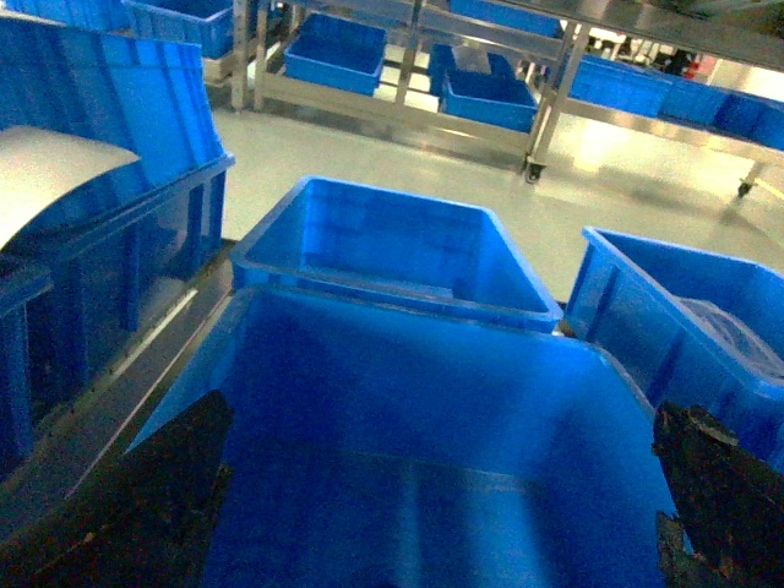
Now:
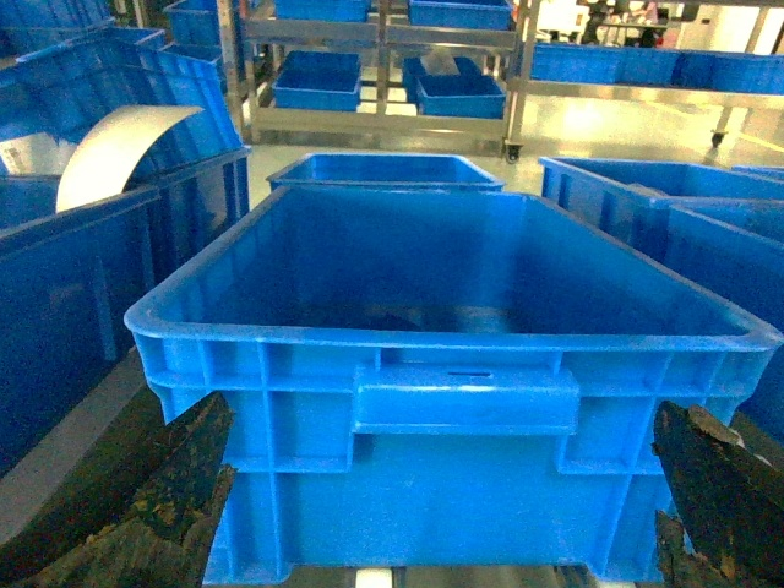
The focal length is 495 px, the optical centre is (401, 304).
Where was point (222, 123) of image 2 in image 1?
[197, 127]
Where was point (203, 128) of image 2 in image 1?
[164, 139]
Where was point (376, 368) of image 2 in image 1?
out of view
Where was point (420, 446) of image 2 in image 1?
out of view
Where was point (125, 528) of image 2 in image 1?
on the gripper
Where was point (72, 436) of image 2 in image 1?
out of view
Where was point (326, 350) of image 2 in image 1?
out of view
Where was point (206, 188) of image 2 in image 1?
[156, 225]
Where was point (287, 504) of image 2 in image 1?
out of view
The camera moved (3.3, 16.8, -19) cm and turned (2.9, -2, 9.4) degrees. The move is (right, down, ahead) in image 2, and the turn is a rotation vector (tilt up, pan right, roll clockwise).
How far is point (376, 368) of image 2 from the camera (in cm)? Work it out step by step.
Match in image 1: out of view, so can't triangulate
Depth by eye ≈ 22.1 cm
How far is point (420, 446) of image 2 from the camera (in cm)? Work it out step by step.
Match in image 1: out of view, so can't triangulate
Depth by eye ≈ 24.7 cm
